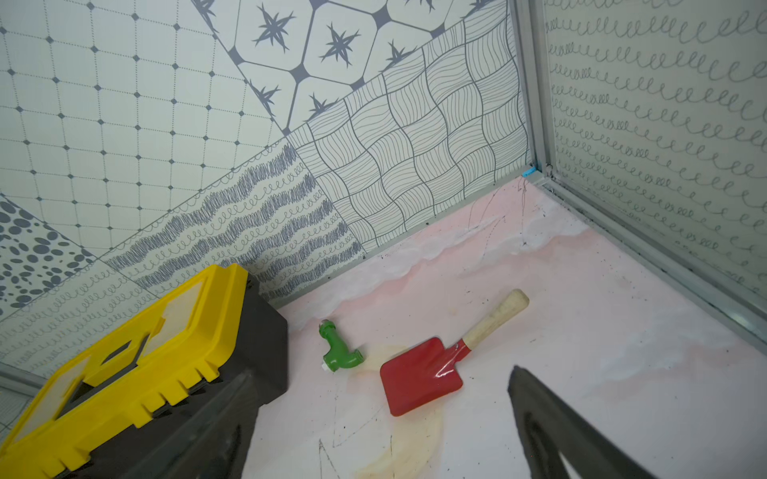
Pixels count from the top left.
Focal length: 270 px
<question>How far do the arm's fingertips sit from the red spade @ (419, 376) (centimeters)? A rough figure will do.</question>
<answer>Approximately 27 centimeters</answer>
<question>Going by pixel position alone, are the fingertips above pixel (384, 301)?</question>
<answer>No</answer>
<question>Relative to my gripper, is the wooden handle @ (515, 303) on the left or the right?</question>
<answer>Right</answer>
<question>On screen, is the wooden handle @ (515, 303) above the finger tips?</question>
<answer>Yes</answer>
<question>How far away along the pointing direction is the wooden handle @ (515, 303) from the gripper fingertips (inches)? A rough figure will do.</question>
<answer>Approximately 7 inches</answer>
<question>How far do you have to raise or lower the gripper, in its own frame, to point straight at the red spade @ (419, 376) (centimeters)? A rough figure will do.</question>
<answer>Down 21 centimeters</answer>
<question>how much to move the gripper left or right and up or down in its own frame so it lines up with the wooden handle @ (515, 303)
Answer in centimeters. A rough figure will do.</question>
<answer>Right 16 centimeters, down 12 centimeters</answer>
